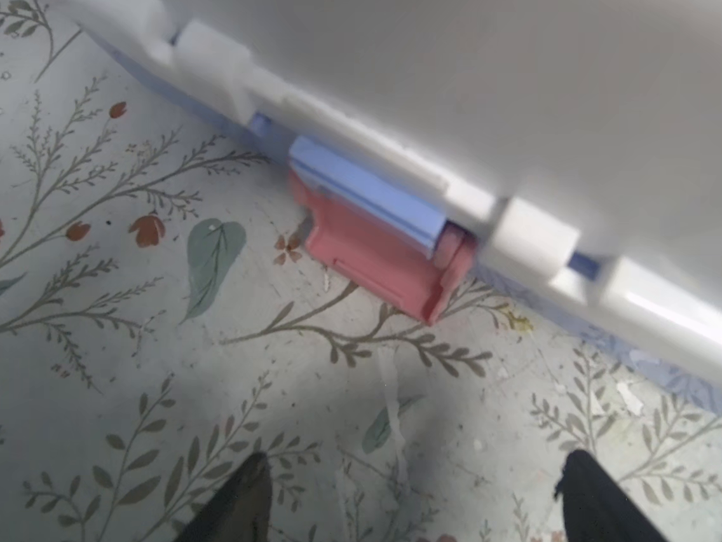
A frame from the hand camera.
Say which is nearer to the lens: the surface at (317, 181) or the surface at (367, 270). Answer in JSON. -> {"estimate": "surface at (317, 181)"}
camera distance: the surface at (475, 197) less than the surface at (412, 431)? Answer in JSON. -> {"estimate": true}
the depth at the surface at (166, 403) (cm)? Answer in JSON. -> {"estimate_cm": 15.1}
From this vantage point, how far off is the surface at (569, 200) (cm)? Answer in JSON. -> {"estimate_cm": 6.0}
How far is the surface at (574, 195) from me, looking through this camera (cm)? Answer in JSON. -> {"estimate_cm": 5.8}
